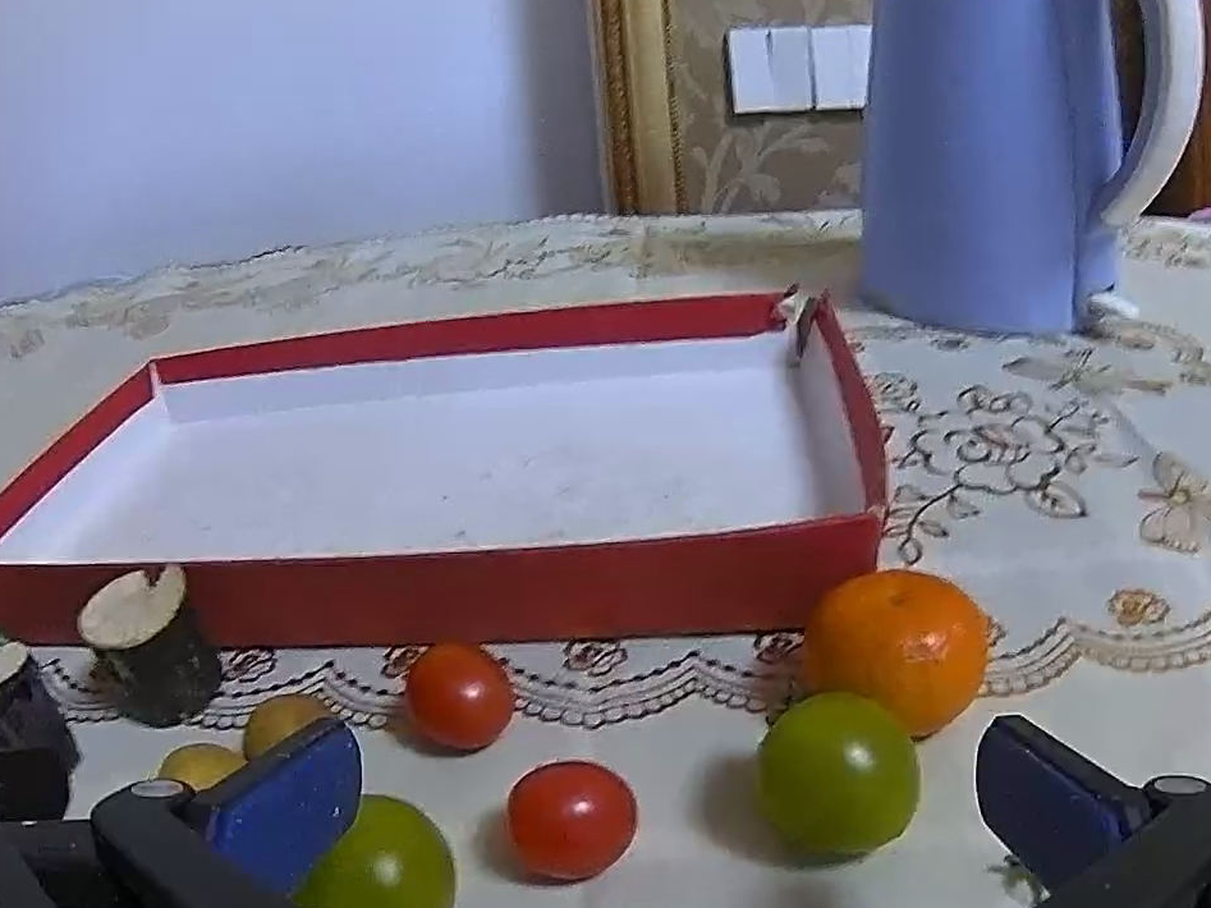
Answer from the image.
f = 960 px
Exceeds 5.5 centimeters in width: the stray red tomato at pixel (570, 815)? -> no
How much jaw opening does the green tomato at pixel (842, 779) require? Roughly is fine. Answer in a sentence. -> The width across the green tomato at pixel (842, 779) works out to 3 centimeters.
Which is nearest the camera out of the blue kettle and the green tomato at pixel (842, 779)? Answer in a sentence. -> Of the blue kettle and the green tomato at pixel (842, 779), the one in front from the camera's view is the green tomato.
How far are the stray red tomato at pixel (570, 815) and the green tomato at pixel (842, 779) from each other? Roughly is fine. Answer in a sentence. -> As the crow flies, the stray red tomato at pixel (570, 815) to the green tomato at pixel (842, 779) is 5 centimeters.
